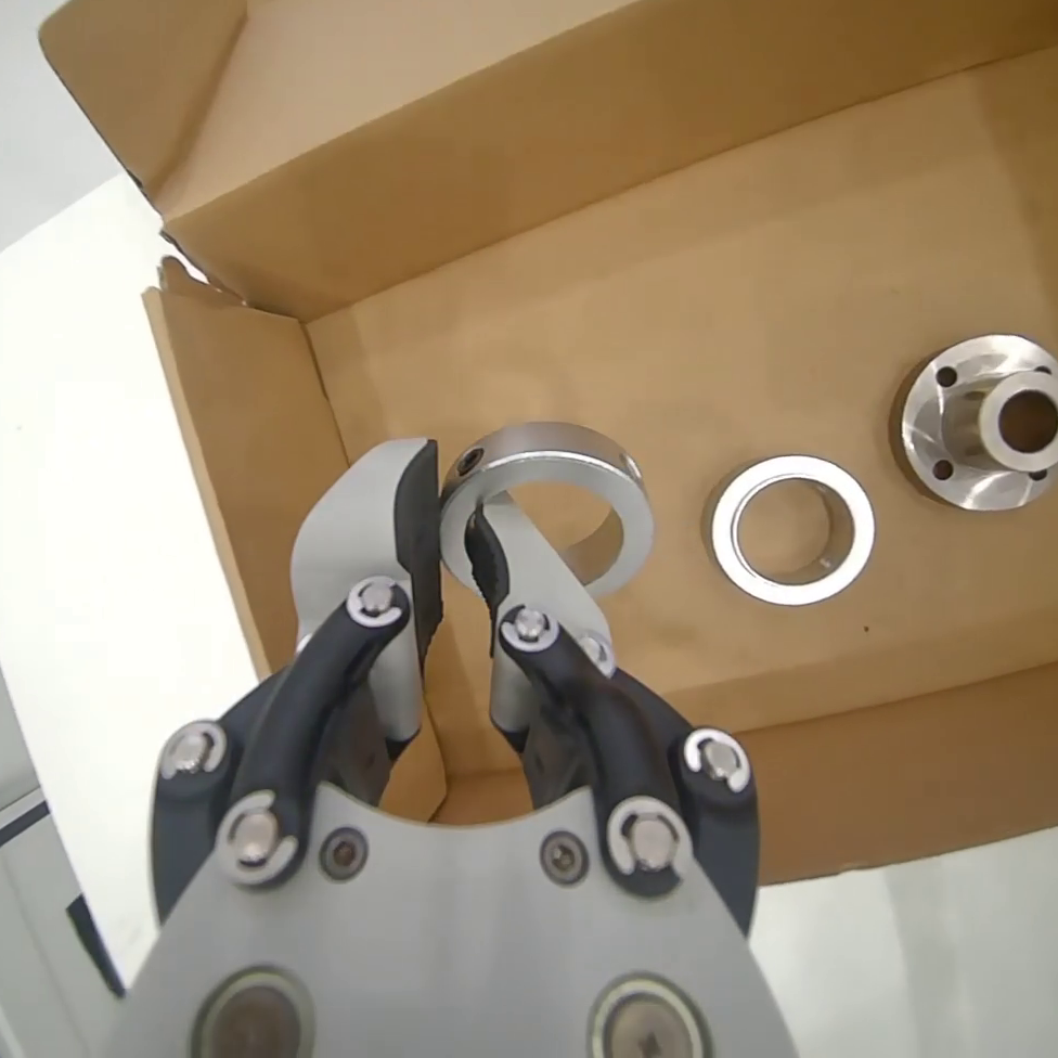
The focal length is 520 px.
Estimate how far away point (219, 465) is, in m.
0.159
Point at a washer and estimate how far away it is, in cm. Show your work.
Position in the image: (844, 555)
Edge pixels: (710, 530), (874, 530)
Size in pixels = 874 - 710 = 164 px
Real size ≈ 5.0 cm
Depth = focal length · real size / size in pixels = 520 · 5.0 / 164 = 15.9 cm
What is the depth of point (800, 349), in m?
0.174
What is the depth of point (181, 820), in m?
0.063
